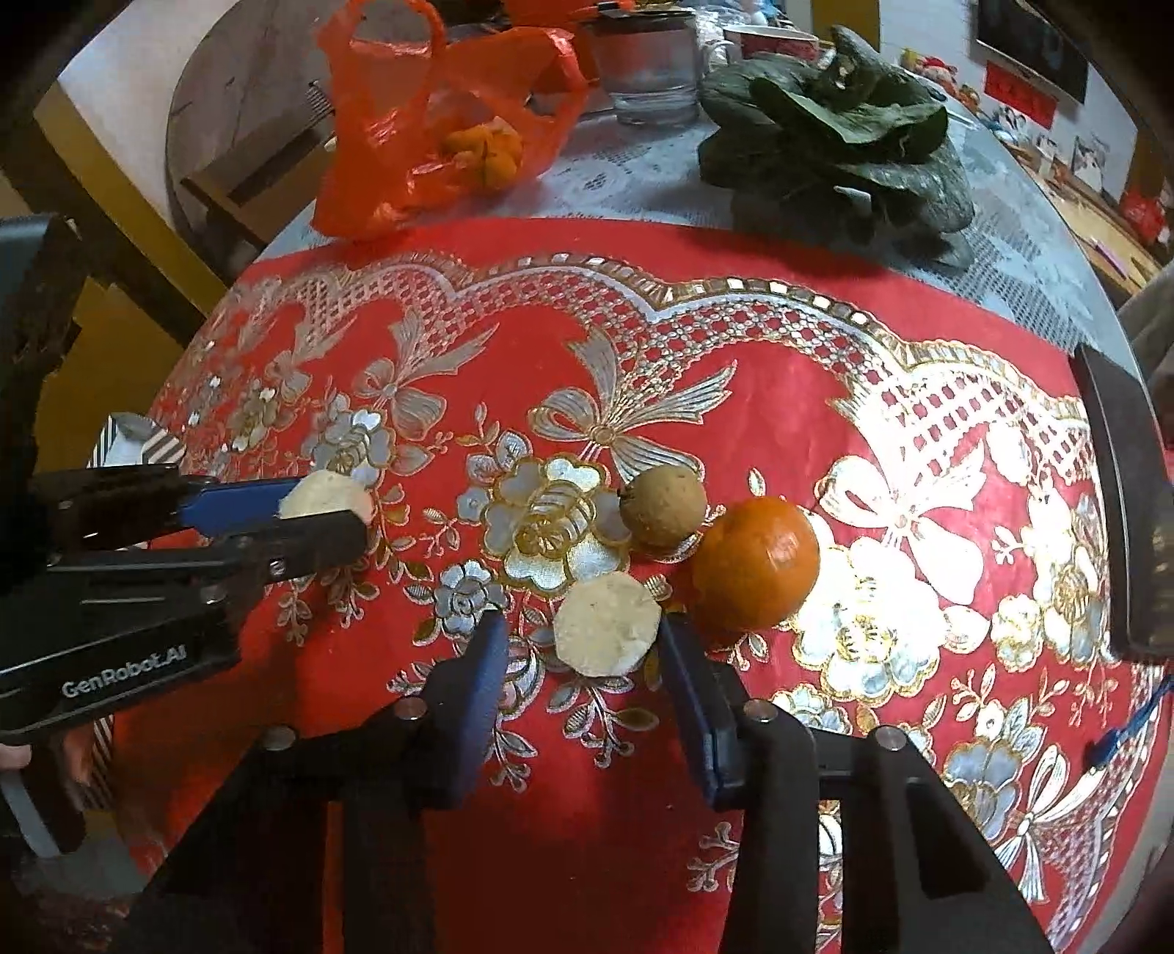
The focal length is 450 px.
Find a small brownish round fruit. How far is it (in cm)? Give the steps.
Position in the image: (662, 505)
Endpoints: (627, 527), (702, 484)
Apparent size = sqrt((702 - 627)^2 + (527 - 484)^2) = 86 px
Physical size ≈ 2.4 cm
Distance from the camera = focal length * physical size / apparent size = 450 * 2.4 / 86 = 12.6 cm
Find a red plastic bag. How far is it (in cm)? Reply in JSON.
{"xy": [376, 164], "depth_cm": 17.8}
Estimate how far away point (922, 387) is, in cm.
13.6
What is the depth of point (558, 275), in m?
0.200
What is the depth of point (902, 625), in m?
0.109
